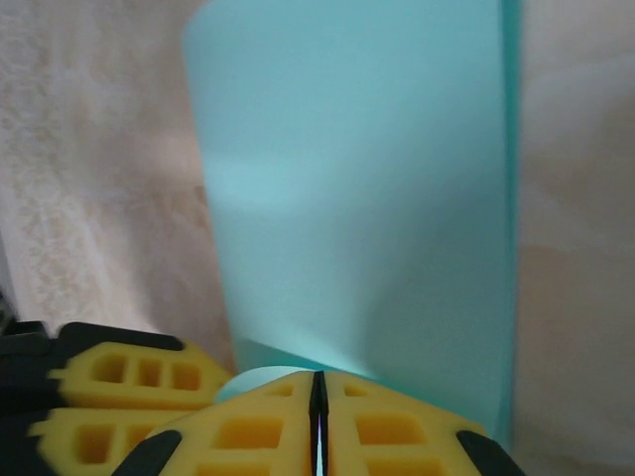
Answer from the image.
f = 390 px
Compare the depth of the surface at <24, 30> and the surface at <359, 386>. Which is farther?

the surface at <24, 30>

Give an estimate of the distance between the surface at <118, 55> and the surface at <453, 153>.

0.154 m

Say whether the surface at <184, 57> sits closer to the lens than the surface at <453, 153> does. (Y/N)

N

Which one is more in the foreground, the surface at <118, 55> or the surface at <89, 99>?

the surface at <118, 55>

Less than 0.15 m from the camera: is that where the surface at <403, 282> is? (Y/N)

Y

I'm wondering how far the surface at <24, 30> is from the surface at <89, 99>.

0.110 m

